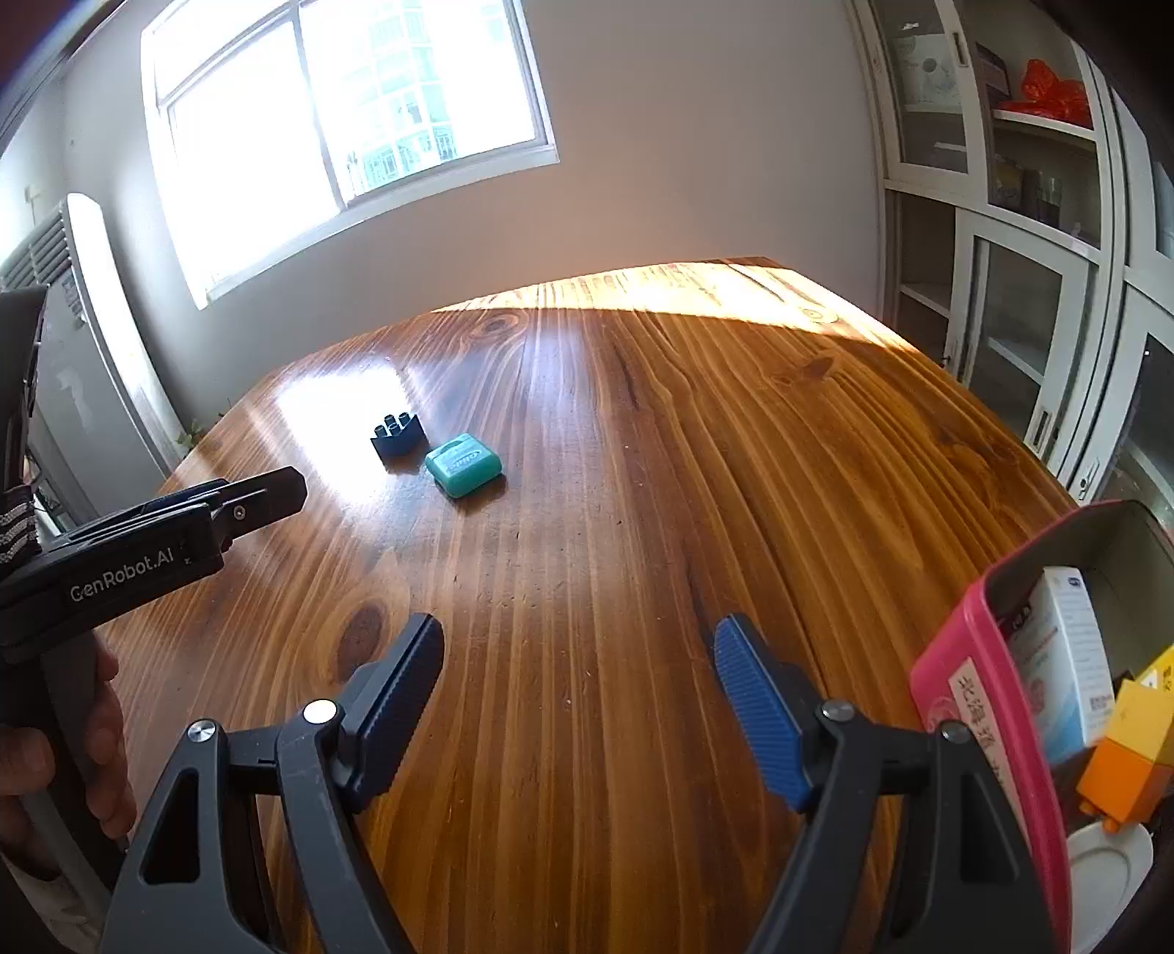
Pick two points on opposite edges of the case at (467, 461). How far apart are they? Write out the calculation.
Real span ≈ 4.2 cm
Edges: (434, 483), (489, 448)
Span in the image = √((489 - 434)² + (483 - 448)²) = 65 px
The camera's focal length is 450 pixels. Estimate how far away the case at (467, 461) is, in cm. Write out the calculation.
Distance from the camera = focal length × real span / span in the image = 450 × 4.2 / 65 = 29.1 cm
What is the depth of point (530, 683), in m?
0.176
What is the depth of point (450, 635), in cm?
20.2
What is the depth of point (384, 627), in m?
0.212
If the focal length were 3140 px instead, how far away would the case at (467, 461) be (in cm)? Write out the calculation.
Distance from the camera = focal length × real span / span in the image = 3140 × 4.2 / 65 = 202.9 cm
